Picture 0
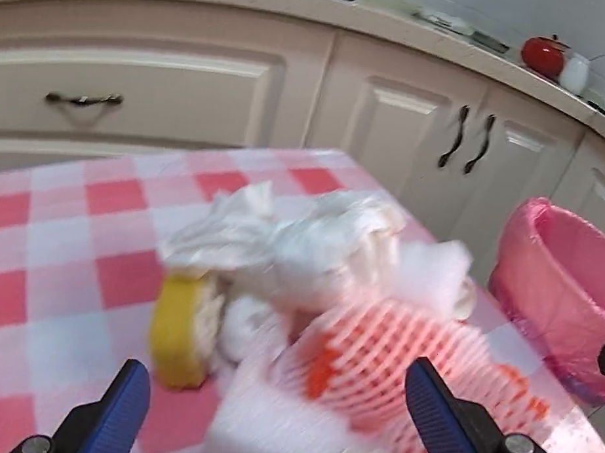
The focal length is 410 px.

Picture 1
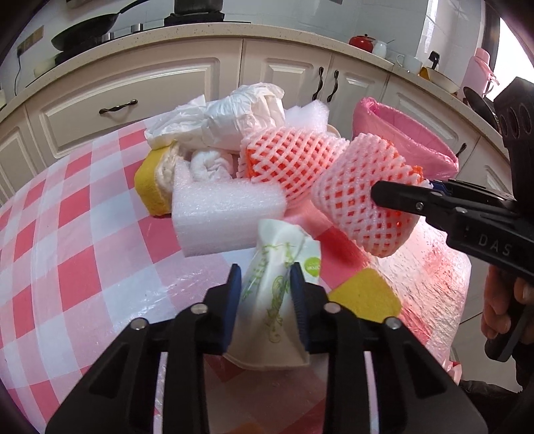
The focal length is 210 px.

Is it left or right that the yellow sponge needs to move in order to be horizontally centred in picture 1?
right
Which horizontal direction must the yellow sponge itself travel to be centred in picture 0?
right
